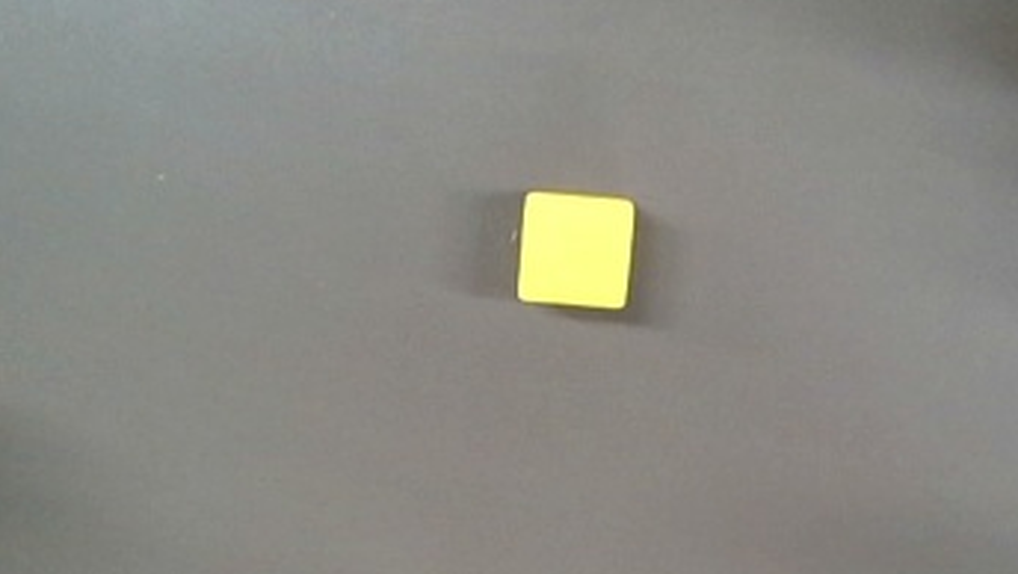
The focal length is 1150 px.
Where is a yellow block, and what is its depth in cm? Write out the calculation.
Position in the image: (575, 235)
Edges: (523, 245), (632, 255)
Apparent span = √((632 − 523)² + (255 − 245)²) = 109 px
Actual span ≈ 5.0 cm
Distance from the camera = focal length × actual span / apparent span = 1150 × 5.0 / 109 = 52.8 cm
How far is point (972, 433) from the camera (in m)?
0.59
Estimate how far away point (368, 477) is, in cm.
58.9
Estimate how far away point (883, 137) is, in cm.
56.4
